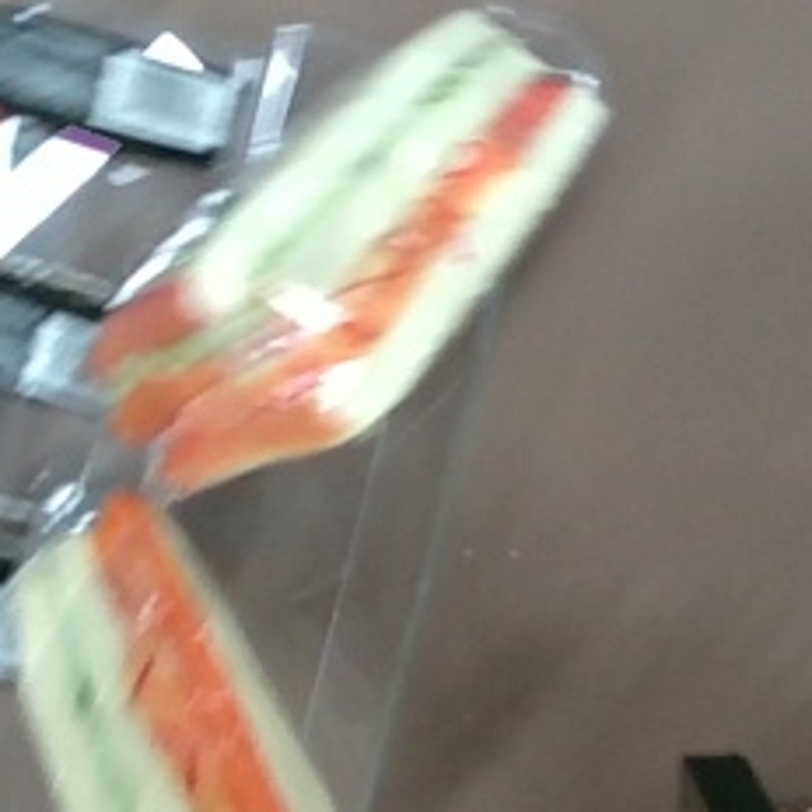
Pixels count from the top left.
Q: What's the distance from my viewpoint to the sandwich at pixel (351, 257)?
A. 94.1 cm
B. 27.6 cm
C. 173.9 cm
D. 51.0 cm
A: B. 27.6 cm
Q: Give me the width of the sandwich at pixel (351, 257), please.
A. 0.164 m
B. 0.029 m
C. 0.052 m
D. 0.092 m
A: C. 0.052 m
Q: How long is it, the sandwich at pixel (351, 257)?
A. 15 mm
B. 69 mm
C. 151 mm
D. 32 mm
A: C. 151 mm
